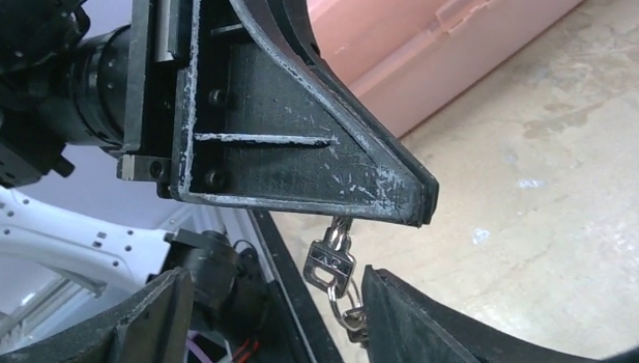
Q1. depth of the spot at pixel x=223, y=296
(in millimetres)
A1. The depth is 436 mm.

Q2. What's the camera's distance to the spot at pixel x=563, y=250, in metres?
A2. I'd estimate 0.399 m.

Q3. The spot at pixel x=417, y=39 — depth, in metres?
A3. That's 0.484 m.

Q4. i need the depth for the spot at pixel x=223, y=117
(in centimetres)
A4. Around 16.6 cm.

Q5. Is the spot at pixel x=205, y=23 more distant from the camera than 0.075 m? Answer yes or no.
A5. yes

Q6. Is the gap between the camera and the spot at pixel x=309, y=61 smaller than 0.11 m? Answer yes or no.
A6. no

